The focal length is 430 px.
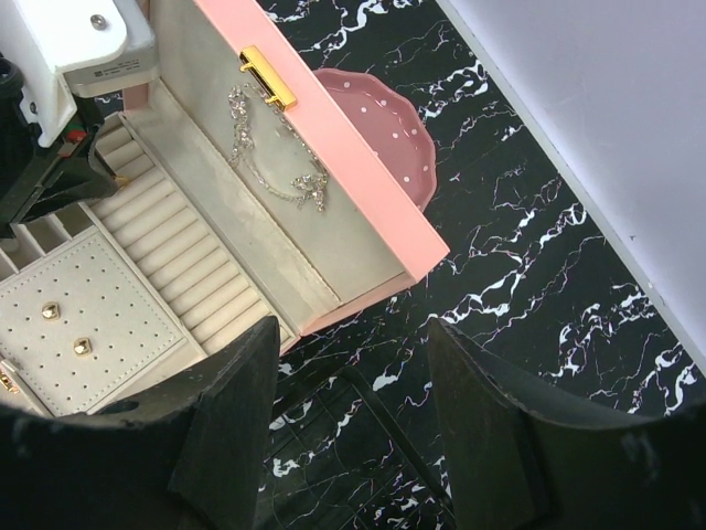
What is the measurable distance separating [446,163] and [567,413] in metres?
0.464

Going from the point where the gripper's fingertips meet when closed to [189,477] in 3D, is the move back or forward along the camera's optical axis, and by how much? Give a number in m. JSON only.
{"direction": "back", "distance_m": 0.081}

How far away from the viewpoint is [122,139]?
0.340 m

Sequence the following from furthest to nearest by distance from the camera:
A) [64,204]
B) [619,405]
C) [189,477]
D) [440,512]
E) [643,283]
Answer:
[643,283], [619,405], [440,512], [64,204], [189,477]

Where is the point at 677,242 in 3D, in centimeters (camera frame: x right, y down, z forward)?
(38.5, -3.3, 51.3)

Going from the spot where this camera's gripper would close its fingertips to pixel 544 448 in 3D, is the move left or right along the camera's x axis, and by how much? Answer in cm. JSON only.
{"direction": "right", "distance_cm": 2.6}

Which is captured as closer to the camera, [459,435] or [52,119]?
[459,435]

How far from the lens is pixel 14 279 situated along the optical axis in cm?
29.7

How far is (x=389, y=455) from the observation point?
0.429 m

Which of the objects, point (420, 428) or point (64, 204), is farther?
point (420, 428)

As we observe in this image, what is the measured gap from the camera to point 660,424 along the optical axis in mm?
40

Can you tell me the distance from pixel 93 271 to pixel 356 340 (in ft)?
0.789

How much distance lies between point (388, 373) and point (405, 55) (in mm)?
368

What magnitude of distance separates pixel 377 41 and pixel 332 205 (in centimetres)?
35.1

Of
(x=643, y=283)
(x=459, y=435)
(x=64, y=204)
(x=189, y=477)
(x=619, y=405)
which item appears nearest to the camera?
(x=189, y=477)

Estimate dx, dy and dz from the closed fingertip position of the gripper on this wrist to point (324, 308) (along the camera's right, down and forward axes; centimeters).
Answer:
(-2.3, 1.0, 18.0)

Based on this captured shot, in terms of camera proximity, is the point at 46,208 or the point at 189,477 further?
the point at 46,208

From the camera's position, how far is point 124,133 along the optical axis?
34.0cm

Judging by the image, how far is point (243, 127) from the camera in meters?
0.258

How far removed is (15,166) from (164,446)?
0.217m

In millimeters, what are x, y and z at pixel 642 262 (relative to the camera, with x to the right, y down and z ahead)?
(373, -10, 559)

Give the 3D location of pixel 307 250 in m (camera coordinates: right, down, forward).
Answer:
(-0.035, -0.014, 0.300)

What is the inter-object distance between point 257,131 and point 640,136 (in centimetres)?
43.6

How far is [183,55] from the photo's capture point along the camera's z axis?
259mm

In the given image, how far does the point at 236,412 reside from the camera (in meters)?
0.095

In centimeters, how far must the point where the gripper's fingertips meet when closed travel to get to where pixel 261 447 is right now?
4.9

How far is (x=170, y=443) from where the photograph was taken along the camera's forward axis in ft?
0.203
